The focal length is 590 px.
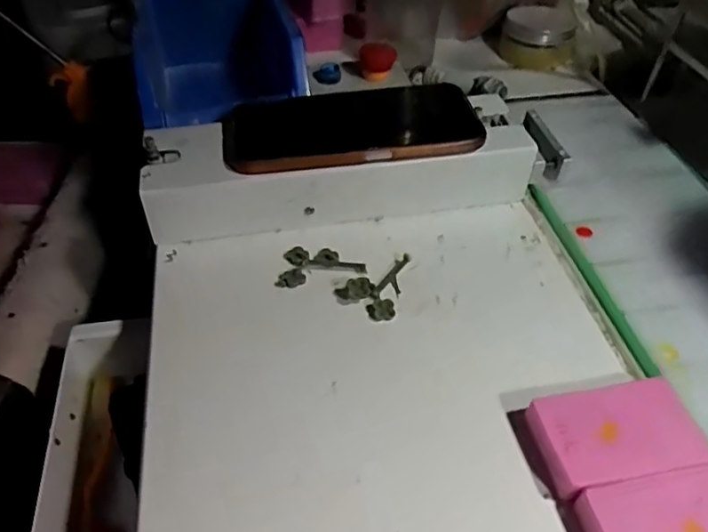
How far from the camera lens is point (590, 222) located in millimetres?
395

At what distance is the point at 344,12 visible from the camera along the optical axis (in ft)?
1.834

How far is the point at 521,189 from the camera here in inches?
16.07

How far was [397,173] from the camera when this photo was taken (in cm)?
37.8

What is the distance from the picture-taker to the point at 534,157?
38.9 cm

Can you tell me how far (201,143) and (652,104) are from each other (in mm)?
406

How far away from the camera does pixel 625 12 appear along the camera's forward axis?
0.600m

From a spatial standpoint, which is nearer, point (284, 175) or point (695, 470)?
point (695, 470)

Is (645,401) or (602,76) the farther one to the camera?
(602,76)

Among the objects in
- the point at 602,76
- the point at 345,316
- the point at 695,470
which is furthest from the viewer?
the point at 602,76

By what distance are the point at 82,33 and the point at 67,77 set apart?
0.322 m

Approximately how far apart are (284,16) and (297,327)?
281 mm

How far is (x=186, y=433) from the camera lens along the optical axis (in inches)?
14.08

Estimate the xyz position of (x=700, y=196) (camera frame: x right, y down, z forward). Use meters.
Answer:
(0.235, -0.047, 0.416)

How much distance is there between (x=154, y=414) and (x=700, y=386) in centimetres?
30.4

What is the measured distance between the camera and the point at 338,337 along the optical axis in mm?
351

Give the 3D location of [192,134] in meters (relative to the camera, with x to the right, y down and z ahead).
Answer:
(-0.110, -0.089, 0.395)

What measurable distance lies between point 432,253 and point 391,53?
0.175 metres

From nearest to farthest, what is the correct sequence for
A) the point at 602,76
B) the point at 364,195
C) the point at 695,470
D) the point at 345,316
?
the point at 695,470 → the point at 345,316 → the point at 364,195 → the point at 602,76

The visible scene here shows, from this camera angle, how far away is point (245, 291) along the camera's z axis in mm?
361

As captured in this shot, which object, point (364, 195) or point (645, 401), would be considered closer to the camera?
point (645, 401)

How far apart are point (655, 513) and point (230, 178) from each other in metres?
0.276

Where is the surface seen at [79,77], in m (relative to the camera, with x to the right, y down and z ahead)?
(-0.254, -0.174, 0.530)
